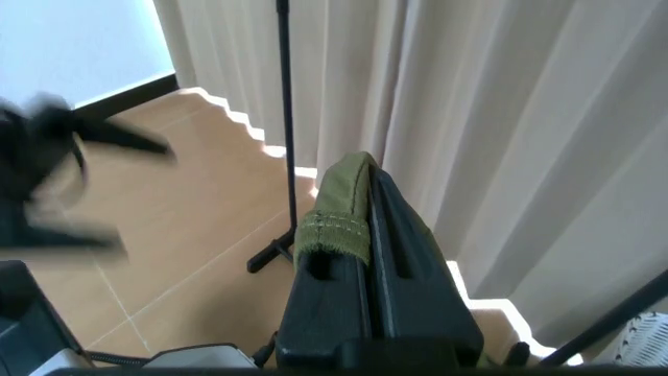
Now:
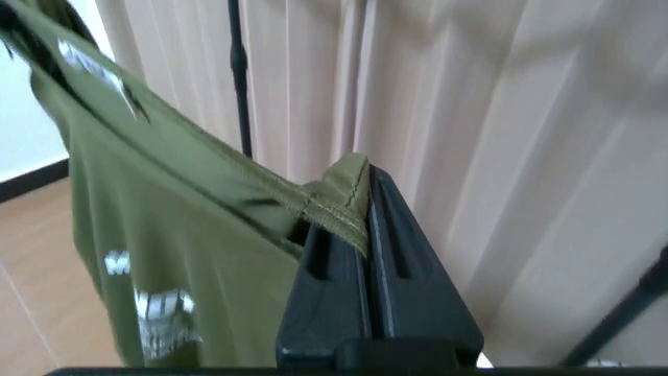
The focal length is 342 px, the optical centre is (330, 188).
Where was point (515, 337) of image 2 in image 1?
[556, 292]
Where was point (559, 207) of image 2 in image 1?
[634, 150]
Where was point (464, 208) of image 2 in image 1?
[519, 151]
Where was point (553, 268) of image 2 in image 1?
[614, 220]
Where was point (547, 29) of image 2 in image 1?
out of view
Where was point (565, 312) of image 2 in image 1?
[619, 268]
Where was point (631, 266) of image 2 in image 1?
out of view
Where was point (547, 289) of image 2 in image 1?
[602, 243]
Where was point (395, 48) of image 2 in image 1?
out of view
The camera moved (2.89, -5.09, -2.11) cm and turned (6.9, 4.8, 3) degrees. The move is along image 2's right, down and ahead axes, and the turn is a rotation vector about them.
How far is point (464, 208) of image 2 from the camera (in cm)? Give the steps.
Same point in image 1: (519, 151)
Lens distortion: small
Corrected for the turn = (519, 151) rotated by (-6.9, -4.8, -3) degrees = (481, 184)
Disparity in y = 184 − 208 = -24 px
Pixels from centre = 184 − 188 = -4 px
Depth = (focal length × move down − pixels from centre × move ahead) ÷ disparity = (342 × (-5.09) − (-4) × (-2.11)) ÷ (-24) = (-1740.78 − 8.44) ÷ (-24) = -1749.22 ÷ (-24) = 72.9 cm
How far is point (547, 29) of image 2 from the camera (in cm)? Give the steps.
Same point in image 1: out of view, so can't triangulate
Depth ≈ 47.8 cm
